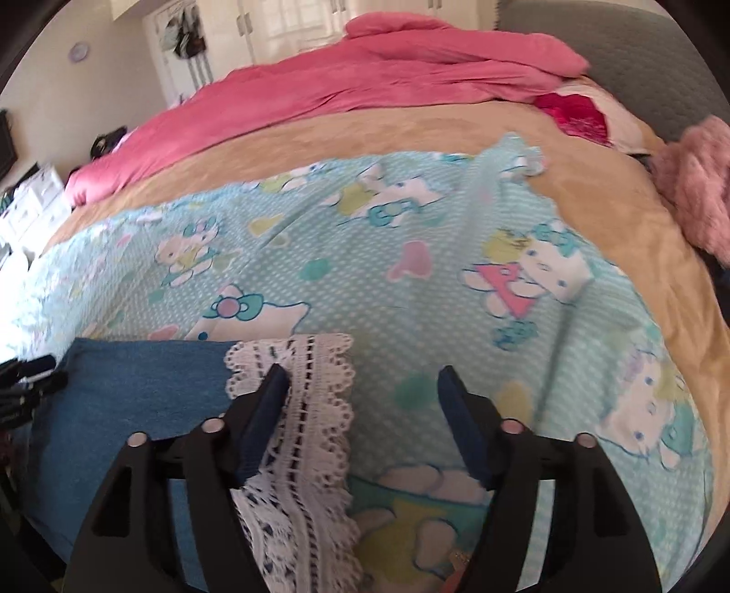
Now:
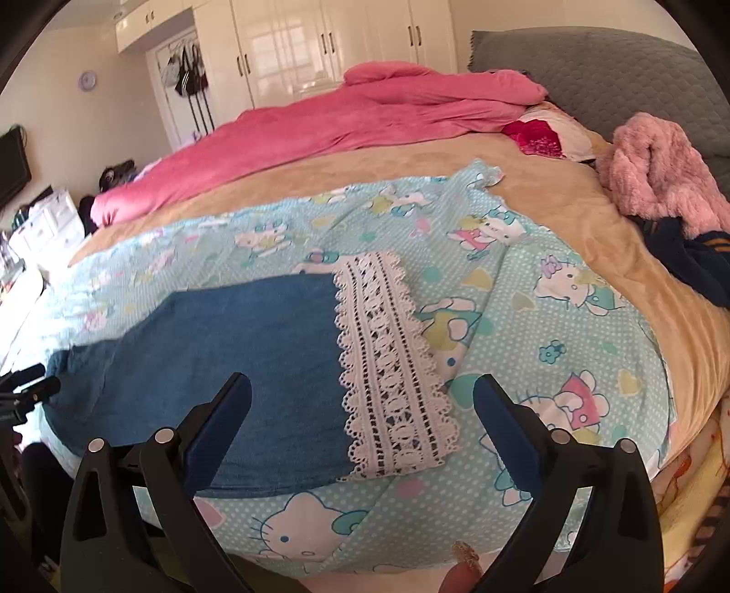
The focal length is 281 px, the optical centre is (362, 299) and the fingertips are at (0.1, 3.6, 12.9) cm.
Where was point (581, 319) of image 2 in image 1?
[646, 481]
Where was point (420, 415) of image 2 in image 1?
out of view
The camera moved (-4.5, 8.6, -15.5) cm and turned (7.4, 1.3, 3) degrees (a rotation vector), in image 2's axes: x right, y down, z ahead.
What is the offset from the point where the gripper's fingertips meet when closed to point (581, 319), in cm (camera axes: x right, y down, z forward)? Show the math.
In image 1: (646, 481)
Lens distortion: too large to triangulate
Depth ~ 21.0 cm
Right of the camera ~ 21.2 cm
Down from the camera ~ 2.0 cm
Offset = (right, down, depth) - fingertips = (21.2, 2.0, 21.0) - (0.1, 3.6, 12.9) = (21.1, -1.6, 8.1) cm
Between the fingers? no
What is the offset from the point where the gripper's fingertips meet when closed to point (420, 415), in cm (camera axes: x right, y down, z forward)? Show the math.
In image 1: out of view, so can't triangulate
Depth ~ 16.4 cm
Right of the camera ~ 3.7 cm
Down from the camera ~ 7.3 cm
Offset = (right, down, depth) - fingertips = (3.7, 7.3, 16.4) - (0.1, 3.6, 12.9) = (3.6, 3.7, 3.5) cm
Between the fingers? no
